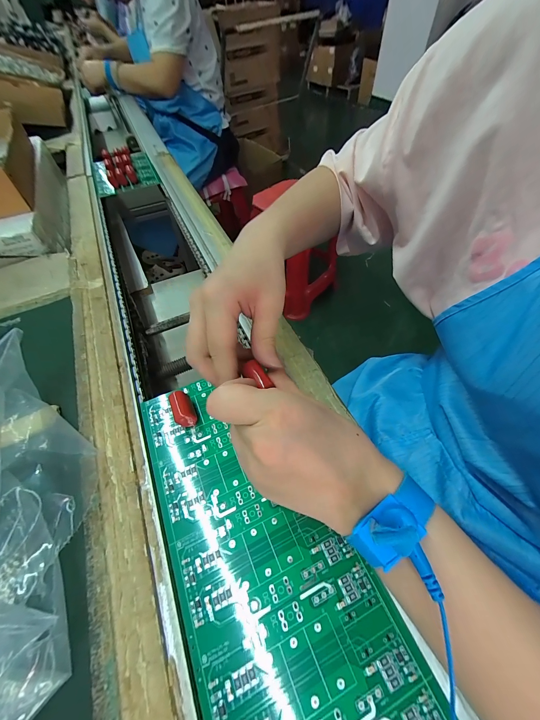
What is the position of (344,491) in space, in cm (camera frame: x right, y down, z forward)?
(4.2, 7.4, 15.4)

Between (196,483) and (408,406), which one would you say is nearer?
(196,483)

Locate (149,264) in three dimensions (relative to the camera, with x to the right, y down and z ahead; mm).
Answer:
(-663, -522, 1502)

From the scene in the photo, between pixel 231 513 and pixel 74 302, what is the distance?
0.305 meters

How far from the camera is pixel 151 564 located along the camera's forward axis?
0.608ft

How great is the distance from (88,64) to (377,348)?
1.379m

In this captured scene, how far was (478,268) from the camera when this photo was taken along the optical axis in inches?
8.68

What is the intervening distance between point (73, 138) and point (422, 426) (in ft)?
3.195

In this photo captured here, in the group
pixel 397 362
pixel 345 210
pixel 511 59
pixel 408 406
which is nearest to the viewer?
pixel 511 59

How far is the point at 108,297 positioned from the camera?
1.123ft

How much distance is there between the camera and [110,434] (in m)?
0.236

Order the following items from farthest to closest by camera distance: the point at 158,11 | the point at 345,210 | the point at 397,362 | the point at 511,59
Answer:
the point at 158,11
the point at 397,362
the point at 345,210
the point at 511,59

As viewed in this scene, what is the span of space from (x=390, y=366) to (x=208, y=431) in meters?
0.321

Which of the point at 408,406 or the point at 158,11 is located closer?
the point at 408,406

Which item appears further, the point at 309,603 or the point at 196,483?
the point at 196,483

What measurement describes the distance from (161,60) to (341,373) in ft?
3.858

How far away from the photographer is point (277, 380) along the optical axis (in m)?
0.210

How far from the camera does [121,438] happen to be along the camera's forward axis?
234mm

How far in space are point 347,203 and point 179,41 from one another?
923 millimetres

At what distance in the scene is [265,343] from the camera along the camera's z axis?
0.694ft

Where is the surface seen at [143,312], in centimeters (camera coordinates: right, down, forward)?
(-23.3, -8.7, 50.6)

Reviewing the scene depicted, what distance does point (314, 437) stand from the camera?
0.152m

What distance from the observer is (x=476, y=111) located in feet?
0.610
